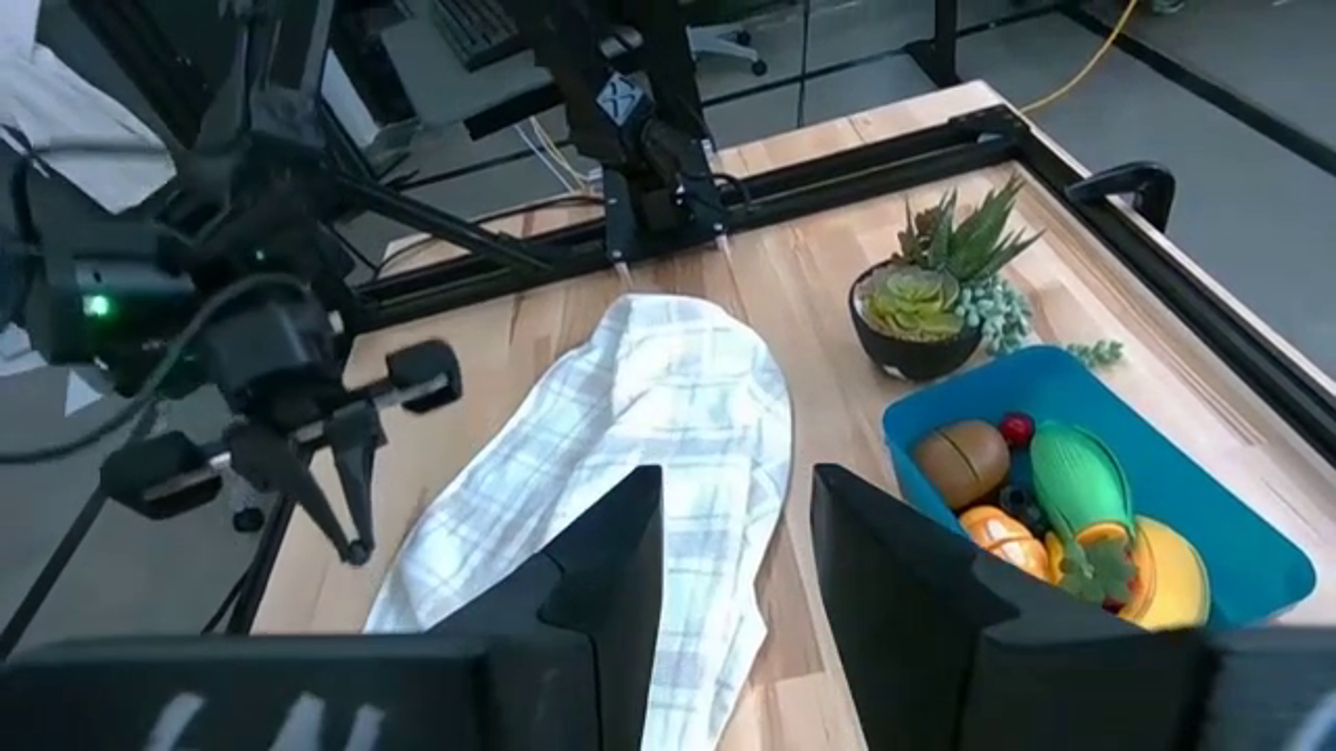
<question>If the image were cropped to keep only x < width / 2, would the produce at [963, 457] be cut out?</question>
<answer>Yes.</answer>
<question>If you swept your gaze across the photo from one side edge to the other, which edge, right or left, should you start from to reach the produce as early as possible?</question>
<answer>Right.</answer>
